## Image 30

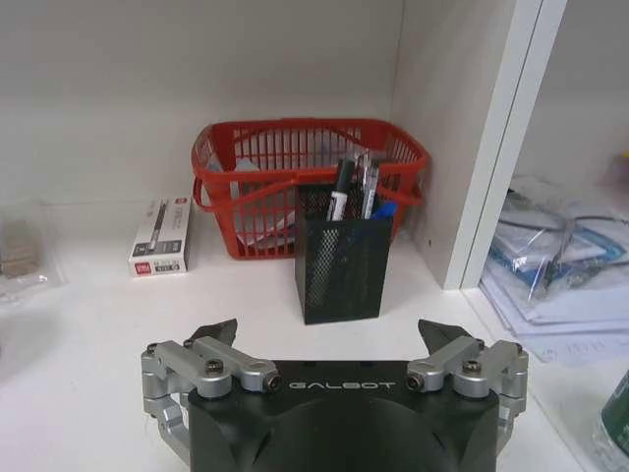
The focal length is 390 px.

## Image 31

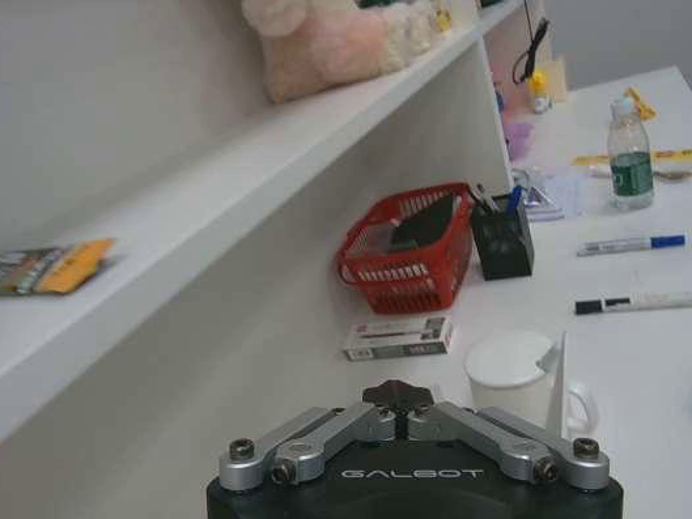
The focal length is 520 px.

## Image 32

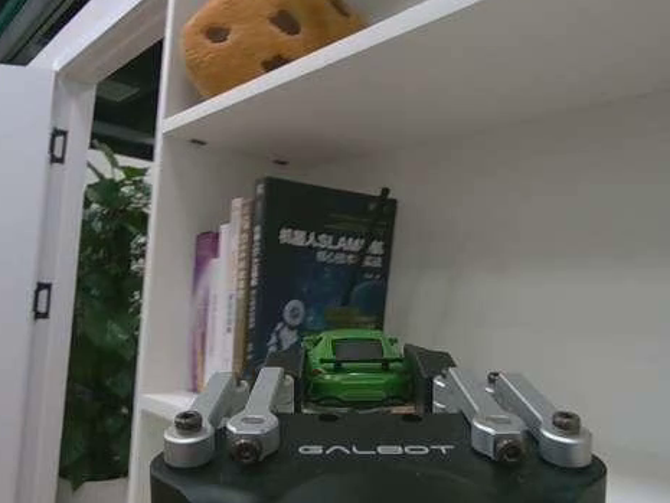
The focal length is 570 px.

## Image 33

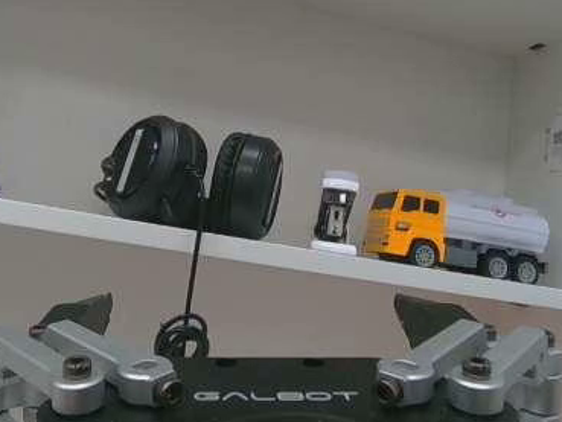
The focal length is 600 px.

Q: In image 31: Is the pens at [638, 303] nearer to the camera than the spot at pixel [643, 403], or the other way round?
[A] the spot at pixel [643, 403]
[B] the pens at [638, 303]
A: [A]
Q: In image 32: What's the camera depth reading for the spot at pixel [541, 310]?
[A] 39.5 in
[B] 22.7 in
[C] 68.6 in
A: [B]
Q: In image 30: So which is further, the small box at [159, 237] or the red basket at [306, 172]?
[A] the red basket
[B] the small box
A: [B]
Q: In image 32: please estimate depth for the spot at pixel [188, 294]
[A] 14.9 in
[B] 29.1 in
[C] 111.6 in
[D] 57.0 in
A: [B]
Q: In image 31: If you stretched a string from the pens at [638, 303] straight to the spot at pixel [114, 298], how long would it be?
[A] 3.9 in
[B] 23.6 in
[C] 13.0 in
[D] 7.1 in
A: [B]
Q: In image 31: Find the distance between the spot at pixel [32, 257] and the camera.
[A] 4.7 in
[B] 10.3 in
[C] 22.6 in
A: [B]
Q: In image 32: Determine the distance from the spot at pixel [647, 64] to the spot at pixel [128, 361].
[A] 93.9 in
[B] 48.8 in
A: [A]
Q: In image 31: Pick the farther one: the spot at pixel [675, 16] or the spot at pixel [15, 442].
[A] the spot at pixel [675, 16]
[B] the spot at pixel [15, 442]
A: [A]
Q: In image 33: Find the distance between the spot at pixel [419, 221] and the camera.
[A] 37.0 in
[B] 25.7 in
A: [B]
